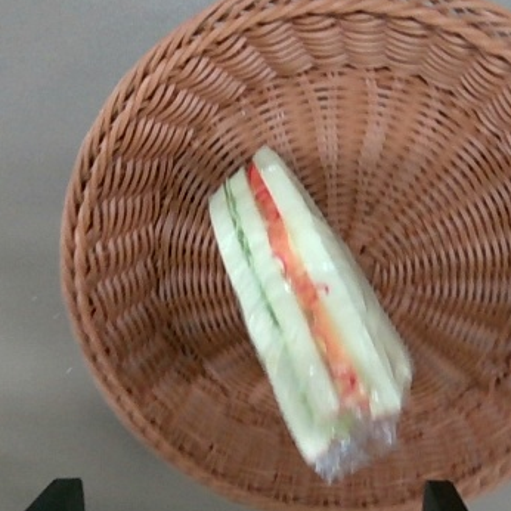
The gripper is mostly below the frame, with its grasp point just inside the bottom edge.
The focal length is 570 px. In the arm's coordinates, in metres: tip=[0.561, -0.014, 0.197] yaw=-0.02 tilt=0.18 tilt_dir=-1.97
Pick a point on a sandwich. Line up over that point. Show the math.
Sandwich: pixel (304, 319)
Going straight down, the gripper lands at: (285, 355)
Error right in the picture: about 0.009 m
Error up in the picture: about 0.013 m
Picture right, in the arm's axes = (cos(yaw), sin(yaw)) = (cos(-0.02), sin(-0.02)) = (1.000, -0.020)
Picture up, in the arm's axes = (-sin(yaw), cos(yaw)) = (0.020, 1.000)
Move = error right * picture right + error up * picture up = 0.009 * (1.000, -0.020) + 0.013 * (0.020, 1.000) = (0.009, 0.013) m
Goal = tip + move = (0.561, -0.014) + (0.009, 0.013) = (0.570, -0.001) m
Length of the move = sqrt(0.009^2 + 0.013^2) = 0.016 m
Lined up before the move (within 0.02 m)? 0.016 < 0.02, so yes
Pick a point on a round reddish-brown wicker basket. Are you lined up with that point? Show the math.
Round reddish-brown wicker basket: pixel (489, 120)
Going straight down, the gripper lands at: (285, 355)
Error right in the picture: about 0.099 m
Error up in the picture: about 0.094 m
Picture right, in the arm's axes = (cos(yaw), sin(yaw)) = (cos(-0.02), sin(-0.02)) = (1.000, -0.020)
Picture up, in the arm's axes = (-sin(yaw), cos(yaw)) = (0.020, 1.000)
Move = error right * picture right + error up * picture up = 0.099 * (1.000, -0.020) + 0.094 * (0.020, 1.000) = (0.101, 0.092) m
Goal = tip + move = (0.561, -0.014) + (0.101, 0.092) = (0.662, 0.078) m
Length of the move = sqrt(0.101^2 + 0.092^2) = 0.137 m
Lined up (within 0.02 m)? 0.137 >= 0.02, so no
